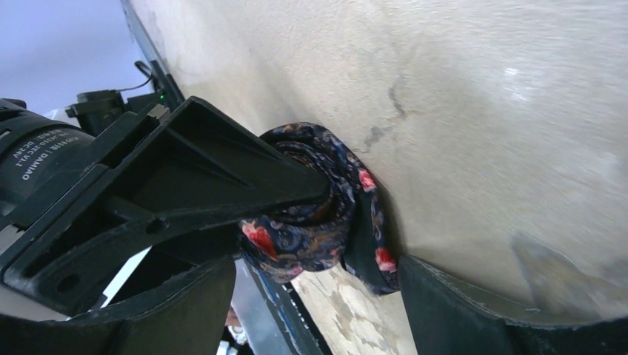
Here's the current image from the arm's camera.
Q: Let me know the depth of the spot at pixel (486,150).
A: 0.14 metres
B: 0.20 metres
C: 0.10 metres
D: 0.28 metres
A: C
Q: Let me know the depth of the spot at pixel (471,140).
A: 0.05 metres
B: 0.10 metres
C: 0.07 metres
D: 0.03 metres
A: B
Q: Let me know the depth of the spot at pixel (507,190).
A: 0.05 metres
B: 0.10 metres
A: B
Q: Let me know the depth of the spot at pixel (158,333).
A: 0.25 metres
B: 0.46 metres
C: 0.07 metres
D: 0.14 metres
A: C
Q: Let me know the depth of the spot at pixel (517,281).
A: 0.10 metres
B: 0.50 metres
C: 0.23 metres
A: A
